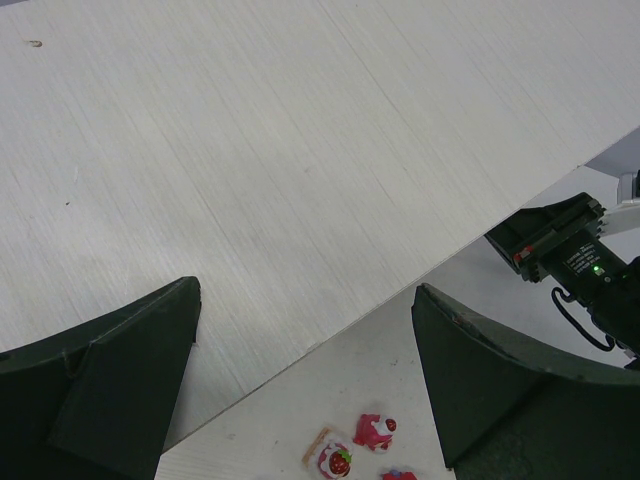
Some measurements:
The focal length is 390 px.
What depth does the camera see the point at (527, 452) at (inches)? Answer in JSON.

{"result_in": 2.7}

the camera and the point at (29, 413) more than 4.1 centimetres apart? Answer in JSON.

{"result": true}

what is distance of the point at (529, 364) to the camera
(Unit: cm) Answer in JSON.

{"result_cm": 7.3}

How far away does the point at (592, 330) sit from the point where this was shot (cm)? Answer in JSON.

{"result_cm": 61.6}

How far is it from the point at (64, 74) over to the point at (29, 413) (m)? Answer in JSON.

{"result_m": 0.159}

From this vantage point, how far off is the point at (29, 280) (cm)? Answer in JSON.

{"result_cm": 14.2}

